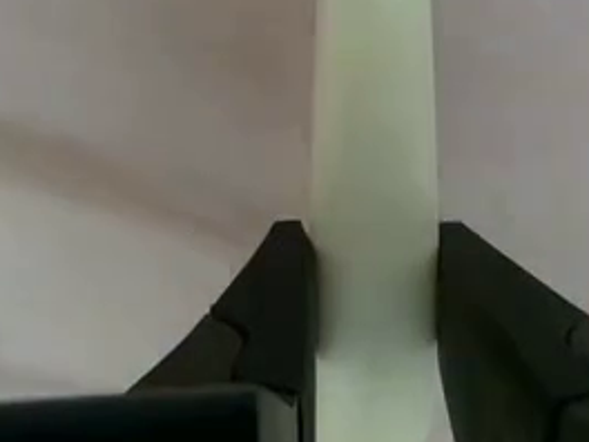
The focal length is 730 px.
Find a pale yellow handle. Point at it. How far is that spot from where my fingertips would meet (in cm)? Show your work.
Where the fingertips would meet: pixel (373, 250), depth ~ 11.0 cm
Pale yellow handle: pixel (373, 224), depth ~ 9.2 cm
Forward = object depth - fingertip depth = 9.2 - 11.0 = -1.8 cm
Right of the fingertips ~ -0.2 cm
Down from the fingertips ~ -0.6 cm
Distance = sqrt(forward**2 + right**2 + down**2) = sqrt((-1.8)**2 + (-0.2)**2 + (-0.6)**2) = 1.9 cm
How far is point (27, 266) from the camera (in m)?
0.130
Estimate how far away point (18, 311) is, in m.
0.133
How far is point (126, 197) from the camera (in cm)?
12.7
